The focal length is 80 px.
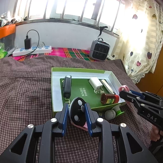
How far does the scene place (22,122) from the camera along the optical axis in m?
0.118

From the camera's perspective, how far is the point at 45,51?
0.393 meters

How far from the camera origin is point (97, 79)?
0.880 ft

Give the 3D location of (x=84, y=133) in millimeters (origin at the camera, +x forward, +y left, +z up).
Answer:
(146, -10, -118)

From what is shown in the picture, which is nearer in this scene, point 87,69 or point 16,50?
point 87,69

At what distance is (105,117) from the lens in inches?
7.43

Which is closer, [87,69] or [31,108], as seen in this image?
[31,108]

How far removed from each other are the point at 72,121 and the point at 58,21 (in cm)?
60.8

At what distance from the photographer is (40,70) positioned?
9.85 inches

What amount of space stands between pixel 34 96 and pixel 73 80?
134mm

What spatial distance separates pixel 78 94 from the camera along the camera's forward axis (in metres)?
0.221

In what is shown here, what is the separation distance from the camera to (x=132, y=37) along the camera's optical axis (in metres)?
0.473

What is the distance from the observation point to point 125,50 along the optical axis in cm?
55.5

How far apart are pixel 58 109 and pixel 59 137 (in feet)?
0.385

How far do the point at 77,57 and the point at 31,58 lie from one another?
25.7cm

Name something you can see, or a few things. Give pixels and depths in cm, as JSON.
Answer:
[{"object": "black oval remote", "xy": [77, 111], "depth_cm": 10.6}, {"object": "white power strip", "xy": [32, 50], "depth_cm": 35.0}, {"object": "silver lighter", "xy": [107, 86], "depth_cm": 27.1}, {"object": "white charger", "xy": [95, 83], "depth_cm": 24.9}, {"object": "grey heater", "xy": [100, 50], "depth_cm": 42.5}, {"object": "brown red-capped bottle", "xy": [109, 99], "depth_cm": 20.4}]

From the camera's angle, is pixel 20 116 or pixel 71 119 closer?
pixel 71 119

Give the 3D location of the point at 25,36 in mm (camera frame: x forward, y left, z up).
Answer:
(405, 428, 367)
